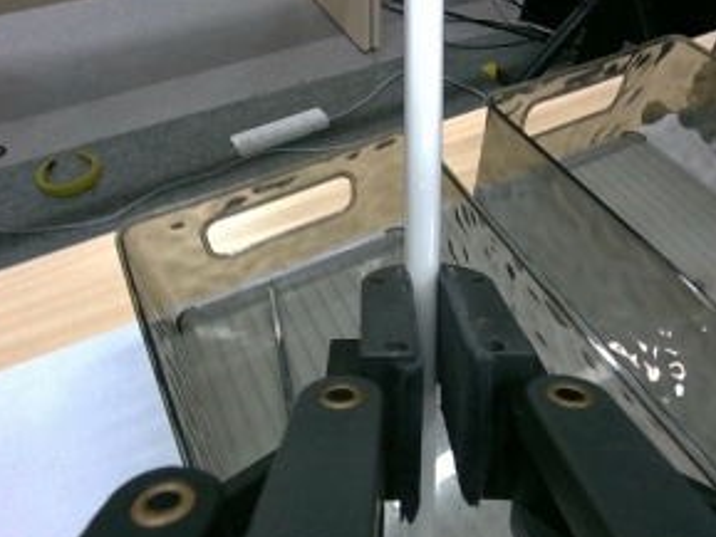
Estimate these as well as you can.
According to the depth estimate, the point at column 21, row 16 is 1.94 m from the camera.
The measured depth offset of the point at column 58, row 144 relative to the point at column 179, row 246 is 1.21 m.
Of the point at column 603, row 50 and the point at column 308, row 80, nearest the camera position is the point at column 603, row 50.
